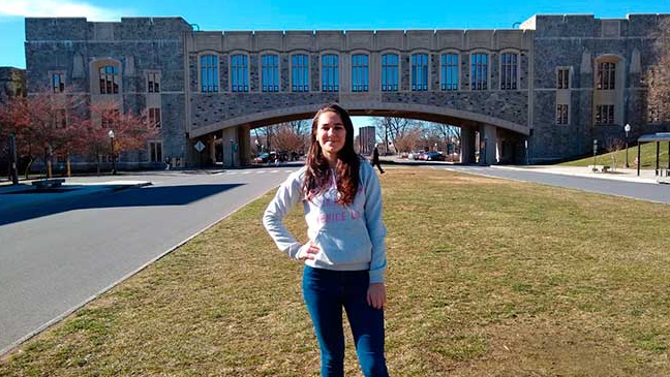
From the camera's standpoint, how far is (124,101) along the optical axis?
49675 millimetres

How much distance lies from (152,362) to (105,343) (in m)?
0.65

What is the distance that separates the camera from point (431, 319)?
15.4ft

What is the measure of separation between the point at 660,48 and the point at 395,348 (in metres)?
55.8

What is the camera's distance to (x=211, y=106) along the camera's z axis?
49754mm

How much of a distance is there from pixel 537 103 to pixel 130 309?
5119cm

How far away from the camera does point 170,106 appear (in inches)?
1963

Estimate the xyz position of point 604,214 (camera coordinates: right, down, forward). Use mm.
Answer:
(6450, 619, 11703)

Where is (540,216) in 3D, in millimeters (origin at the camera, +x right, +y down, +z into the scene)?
(4788, 651, 11419)

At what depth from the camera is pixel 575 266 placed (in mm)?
6581

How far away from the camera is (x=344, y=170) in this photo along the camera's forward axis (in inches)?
109

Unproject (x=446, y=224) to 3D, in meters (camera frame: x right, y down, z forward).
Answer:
(2.35, 0.77, 10.39)

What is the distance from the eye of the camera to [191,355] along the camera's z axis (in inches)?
157

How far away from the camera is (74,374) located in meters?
3.71

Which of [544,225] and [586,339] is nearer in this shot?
[586,339]

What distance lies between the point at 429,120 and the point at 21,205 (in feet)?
158

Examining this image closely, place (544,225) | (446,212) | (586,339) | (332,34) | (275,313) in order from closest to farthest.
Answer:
(586,339)
(275,313)
(544,225)
(446,212)
(332,34)

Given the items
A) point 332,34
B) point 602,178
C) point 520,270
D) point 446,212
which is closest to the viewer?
point 520,270

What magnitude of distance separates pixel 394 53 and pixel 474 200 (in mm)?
37425

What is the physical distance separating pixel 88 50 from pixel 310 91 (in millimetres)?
22247

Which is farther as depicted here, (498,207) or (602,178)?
(602,178)

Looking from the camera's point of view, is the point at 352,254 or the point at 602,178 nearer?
the point at 352,254

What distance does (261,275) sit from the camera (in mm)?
6502
